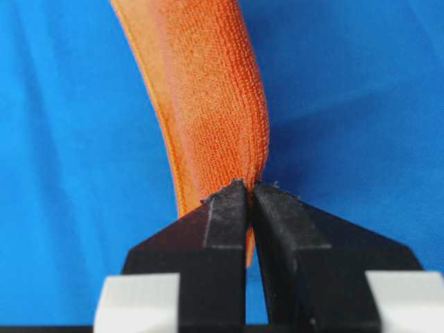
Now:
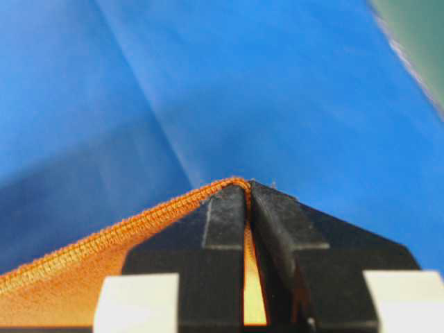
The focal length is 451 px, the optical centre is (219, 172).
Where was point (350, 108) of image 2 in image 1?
out of view
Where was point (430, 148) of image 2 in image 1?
out of view
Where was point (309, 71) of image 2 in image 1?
out of view
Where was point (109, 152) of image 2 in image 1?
[401, 25]
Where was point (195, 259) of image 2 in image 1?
on the gripper
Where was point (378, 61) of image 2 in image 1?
out of view
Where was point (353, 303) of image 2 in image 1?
on the gripper
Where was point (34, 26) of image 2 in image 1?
out of view
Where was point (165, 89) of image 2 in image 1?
out of view
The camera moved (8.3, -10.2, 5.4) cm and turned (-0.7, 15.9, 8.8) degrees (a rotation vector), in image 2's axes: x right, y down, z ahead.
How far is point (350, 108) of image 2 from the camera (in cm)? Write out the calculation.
Match in image 1: out of view, so can't triangulate
Depth ~ 28.9 cm
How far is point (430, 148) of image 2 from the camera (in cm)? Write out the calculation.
Match in image 1: out of view, so can't triangulate
Depth ~ 28.6 cm
